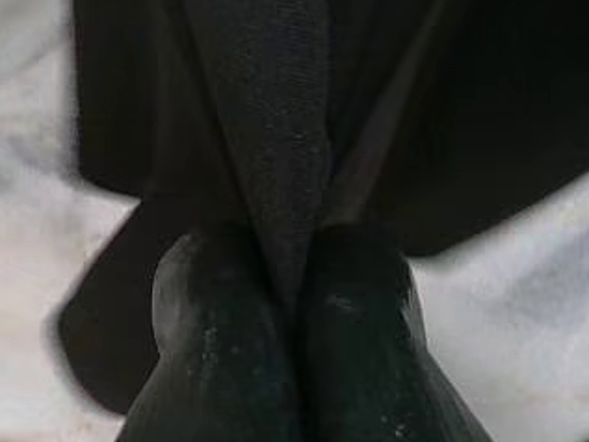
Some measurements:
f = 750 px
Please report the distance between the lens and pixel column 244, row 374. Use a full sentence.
Pixel column 244, row 374 is at a depth of 0.063 m.
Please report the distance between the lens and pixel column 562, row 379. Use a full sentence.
Pixel column 562, row 379 is at a depth of 0.725 m.
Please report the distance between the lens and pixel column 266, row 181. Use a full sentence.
Pixel column 266, row 181 is at a depth of 0.077 m.
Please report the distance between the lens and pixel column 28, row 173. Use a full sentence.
Pixel column 28, row 173 is at a depth of 0.782 m.
